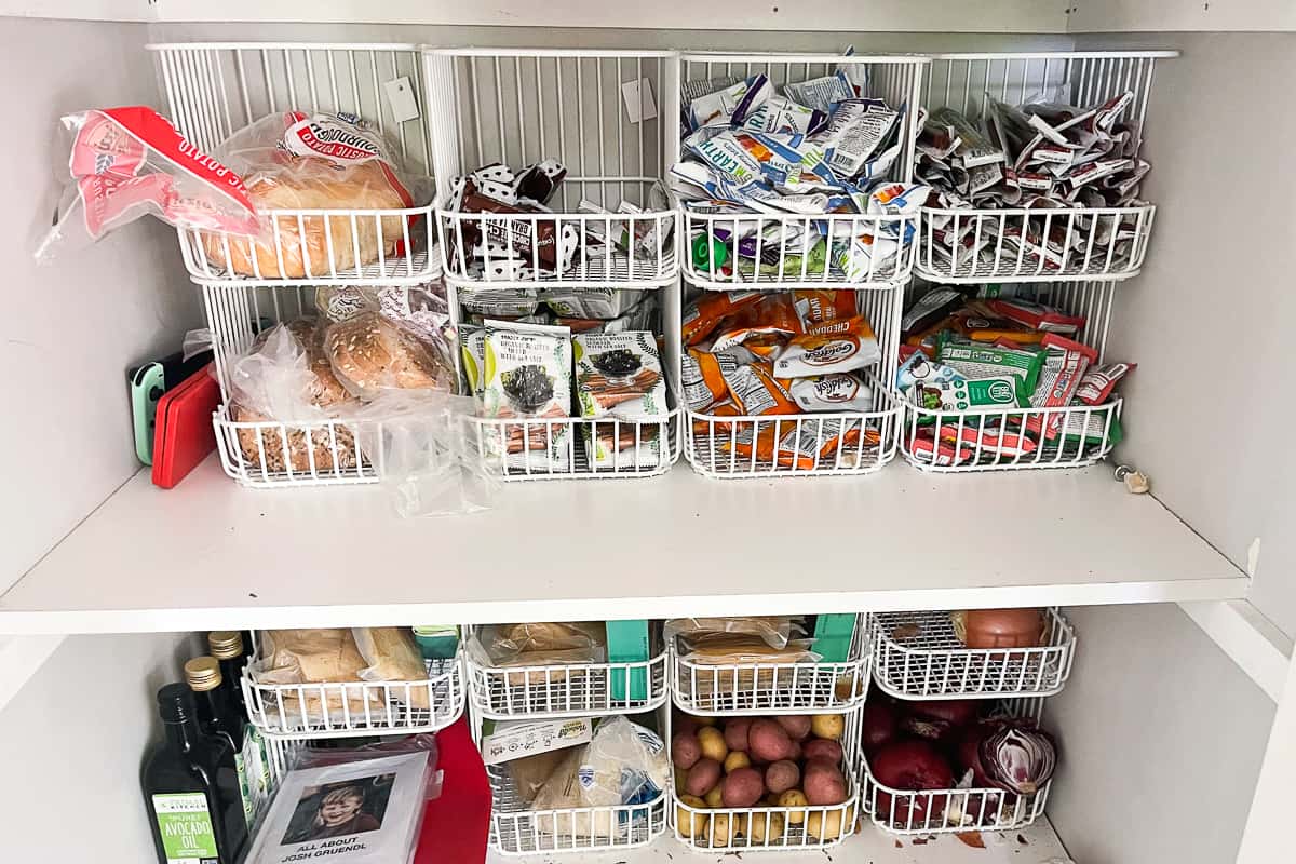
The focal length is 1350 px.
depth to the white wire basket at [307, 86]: 5.1 feet
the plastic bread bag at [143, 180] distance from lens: 4.3 feet
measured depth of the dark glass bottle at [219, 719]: 4.8 feet
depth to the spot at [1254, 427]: 4.2 feet
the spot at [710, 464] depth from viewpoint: 4.9 feet
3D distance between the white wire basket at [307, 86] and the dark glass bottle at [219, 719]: 2.4 feet
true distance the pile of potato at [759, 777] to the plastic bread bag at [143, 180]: 3.2 feet
